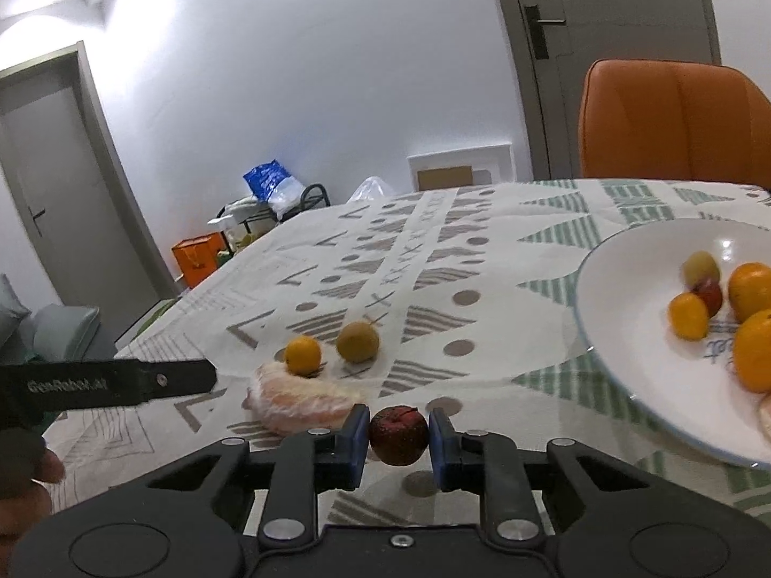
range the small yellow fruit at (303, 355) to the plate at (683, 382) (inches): 8.6
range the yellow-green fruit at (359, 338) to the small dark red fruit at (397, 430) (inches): 5.0
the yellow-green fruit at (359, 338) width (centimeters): 2.7
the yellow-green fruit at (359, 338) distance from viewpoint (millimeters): 242
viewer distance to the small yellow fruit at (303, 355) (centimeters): 24.4
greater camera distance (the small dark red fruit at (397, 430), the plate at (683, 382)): plate
